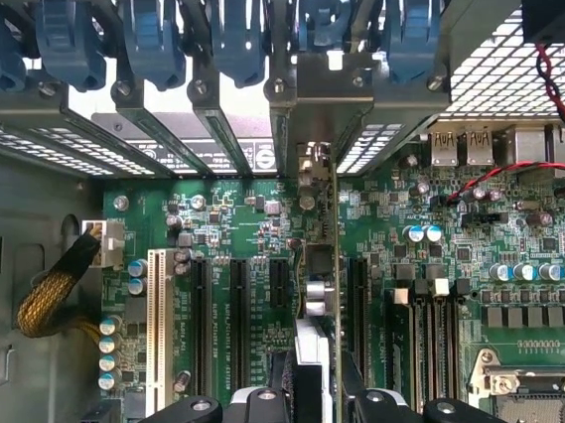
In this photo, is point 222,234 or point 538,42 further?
point 222,234

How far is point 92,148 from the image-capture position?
14.5 centimetres

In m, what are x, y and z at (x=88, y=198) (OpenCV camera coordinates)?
(-0.105, -0.007, 0.211)

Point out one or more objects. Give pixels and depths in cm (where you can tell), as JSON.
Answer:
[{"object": "motherboard", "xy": [252, 232], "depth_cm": 21.1}, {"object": "braided yellow cable", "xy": [55, 291]}, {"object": "gpu", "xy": [319, 276]}, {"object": "processor socket", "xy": [540, 395], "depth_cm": 19.9}]

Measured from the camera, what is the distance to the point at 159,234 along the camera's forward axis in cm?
21.1

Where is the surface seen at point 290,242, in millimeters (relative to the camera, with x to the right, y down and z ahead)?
(4, 17, 210)

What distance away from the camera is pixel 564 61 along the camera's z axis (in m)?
0.121

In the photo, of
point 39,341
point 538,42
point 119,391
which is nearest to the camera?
point 538,42

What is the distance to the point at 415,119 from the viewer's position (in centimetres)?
11.3

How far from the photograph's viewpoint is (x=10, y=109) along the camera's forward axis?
10.3 cm

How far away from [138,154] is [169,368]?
0.364ft

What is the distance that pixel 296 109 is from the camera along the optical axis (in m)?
0.107

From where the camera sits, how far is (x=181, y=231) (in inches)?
8.32

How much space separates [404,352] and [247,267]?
0.303ft

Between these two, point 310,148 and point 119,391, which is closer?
point 310,148

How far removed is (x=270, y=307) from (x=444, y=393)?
0.101 m

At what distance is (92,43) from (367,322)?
17.4cm

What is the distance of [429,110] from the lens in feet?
0.346
